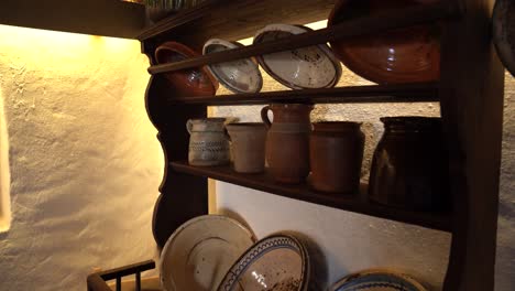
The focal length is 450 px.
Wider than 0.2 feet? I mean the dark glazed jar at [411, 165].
yep
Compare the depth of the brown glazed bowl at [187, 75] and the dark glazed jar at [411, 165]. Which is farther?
the brown glazed bowl
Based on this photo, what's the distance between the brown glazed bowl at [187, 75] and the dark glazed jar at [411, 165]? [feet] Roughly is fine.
about 3 feet
